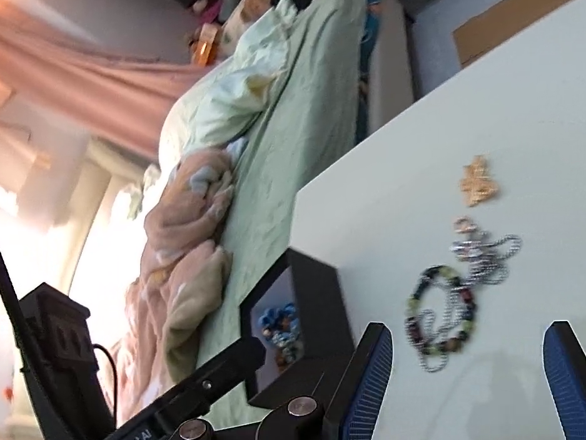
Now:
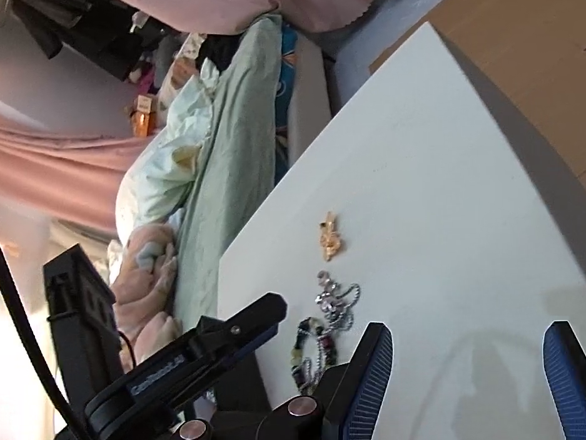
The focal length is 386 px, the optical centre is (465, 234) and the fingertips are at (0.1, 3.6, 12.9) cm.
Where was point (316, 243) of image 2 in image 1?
[453, 187]
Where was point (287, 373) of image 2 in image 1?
[397, 324]
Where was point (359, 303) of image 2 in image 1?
[517, 257]
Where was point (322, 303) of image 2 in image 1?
[462, 252]
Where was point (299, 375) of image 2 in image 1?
[416, 329]
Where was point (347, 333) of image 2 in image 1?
[495, 288]
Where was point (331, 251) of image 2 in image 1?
[478, 197]
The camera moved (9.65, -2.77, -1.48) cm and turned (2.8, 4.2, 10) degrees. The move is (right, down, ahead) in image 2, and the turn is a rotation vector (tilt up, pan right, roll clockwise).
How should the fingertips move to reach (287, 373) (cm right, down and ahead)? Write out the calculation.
Match in image 1: (397, 324)
Lens distortion: too large to triangulate
Estimated depth ≈ 30.6 cm
Right of the camera ≈ -16.0 cm
Down from the camera ≈ 12.6 cm
From the fingertips = (right, down, depth) − fingertips = (-16.0, 12.6, 30.6) − (0.1, 3.6, 12.9) = (-16.1, 9.0, 17.7) cm
Between the fingers? no
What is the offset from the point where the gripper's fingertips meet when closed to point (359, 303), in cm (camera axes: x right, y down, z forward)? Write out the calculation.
Match in image 1: (517, 257)
Lens distortion: small
With the camera's turn undone = (517, 257) rotated by (-2.8, -4.2, -10) degrees = (494, 269)
Parallax in x = 494 − 359 = 135 px
Pixels from centre = 494 − 465 = 29 px
Depth = (focal length × move right − pixels from centre × move ahead) ÷ parallax = (386 × 9.65 − 29 × (-1.48)) ÷ 135 = (3724.9 − (-42.92)) ÷ 135 = 3767.82 ÷ 135 = 27.9 cm
Right of the camera ≈ -7.9 cm
Down from the camera ≈ 5.2 cm
From the fingertips = (right, down, depth) − fingertips = (-7.9, 5.2, 27.9) − (0.1, 3.6, 12.9) = (-8.0, 1.6, 15.0) cm
Between the fingers? no
